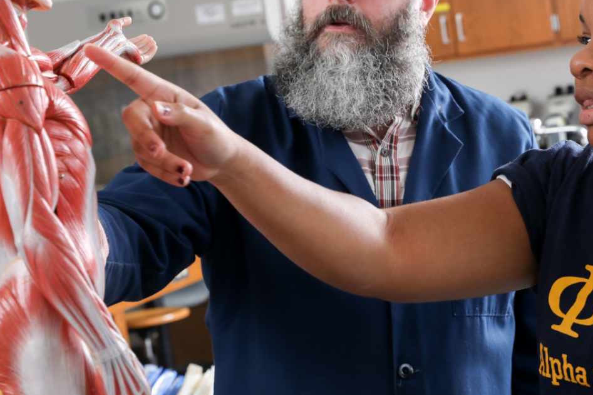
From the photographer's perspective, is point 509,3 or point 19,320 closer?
point 19,320

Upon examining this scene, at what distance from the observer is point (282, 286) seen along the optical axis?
4.02 ft

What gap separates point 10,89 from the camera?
0.78 meters

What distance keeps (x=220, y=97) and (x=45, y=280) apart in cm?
60

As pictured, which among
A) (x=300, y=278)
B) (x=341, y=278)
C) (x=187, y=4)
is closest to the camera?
(x=341, y=278)

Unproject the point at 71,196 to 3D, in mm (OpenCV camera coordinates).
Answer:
(-183, 0, 808)

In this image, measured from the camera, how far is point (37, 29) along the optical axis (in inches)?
187

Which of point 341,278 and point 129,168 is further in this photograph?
point 129,168

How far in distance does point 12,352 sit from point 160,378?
1.29 meters

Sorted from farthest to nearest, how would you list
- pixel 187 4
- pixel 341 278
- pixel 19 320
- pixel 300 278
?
pixel 187 4 → pixel 300 278 → pixel 341 278 → pixel 19 320

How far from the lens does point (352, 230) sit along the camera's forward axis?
101 cm

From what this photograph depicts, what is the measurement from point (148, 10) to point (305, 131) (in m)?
3.42

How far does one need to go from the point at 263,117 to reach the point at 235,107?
43 millimetres

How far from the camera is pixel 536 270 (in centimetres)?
115

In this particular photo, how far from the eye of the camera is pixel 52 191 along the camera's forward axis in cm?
78

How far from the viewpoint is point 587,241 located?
1043mm

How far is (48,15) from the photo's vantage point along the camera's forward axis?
4.72 m

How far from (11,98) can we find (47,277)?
0.47 feet

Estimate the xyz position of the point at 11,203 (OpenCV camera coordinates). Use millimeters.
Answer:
(-220, 5, 771)

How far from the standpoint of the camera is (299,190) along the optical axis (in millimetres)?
929

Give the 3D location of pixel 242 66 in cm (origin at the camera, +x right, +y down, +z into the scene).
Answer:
(-26, -63, 462)

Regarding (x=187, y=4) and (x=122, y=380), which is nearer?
(x=122, y=380)

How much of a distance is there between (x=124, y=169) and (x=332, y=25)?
34cm
